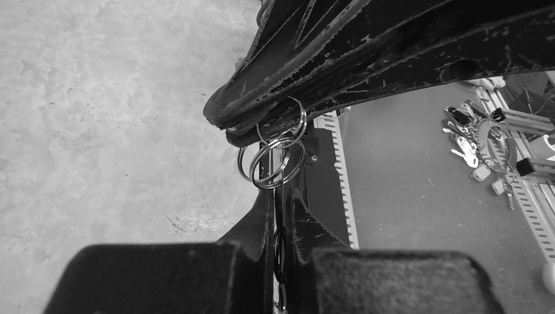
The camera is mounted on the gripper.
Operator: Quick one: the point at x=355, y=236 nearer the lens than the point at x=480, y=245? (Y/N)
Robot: Y
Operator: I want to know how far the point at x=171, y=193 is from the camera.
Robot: 13.0 in
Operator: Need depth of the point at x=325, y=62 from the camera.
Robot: 3.2 in
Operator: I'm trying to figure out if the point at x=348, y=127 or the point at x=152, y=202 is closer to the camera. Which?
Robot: the point at x=152, y=202
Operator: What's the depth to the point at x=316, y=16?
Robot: 3.6 in
